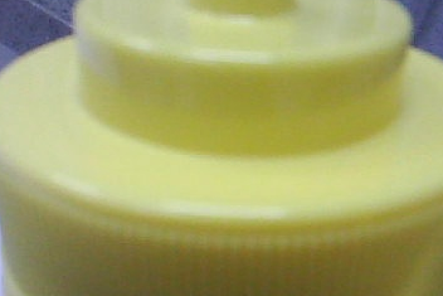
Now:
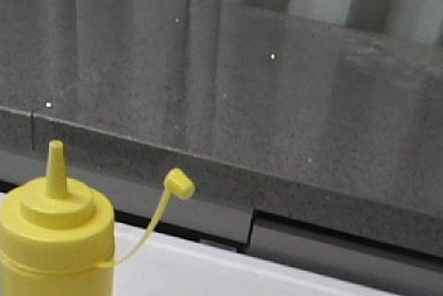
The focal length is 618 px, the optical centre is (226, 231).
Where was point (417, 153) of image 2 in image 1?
out of view
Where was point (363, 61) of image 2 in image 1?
out of view
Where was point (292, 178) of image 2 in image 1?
out of view
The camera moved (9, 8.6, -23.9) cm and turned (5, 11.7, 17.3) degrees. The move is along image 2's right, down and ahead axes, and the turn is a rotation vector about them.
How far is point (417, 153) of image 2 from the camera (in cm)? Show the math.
In image 1: out of view, so can't triangulate
Depth ≈ 64.8 cm
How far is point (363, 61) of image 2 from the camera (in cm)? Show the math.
In image 1: out of view, so can't triangulate
Depth ≈ 89.8 cm
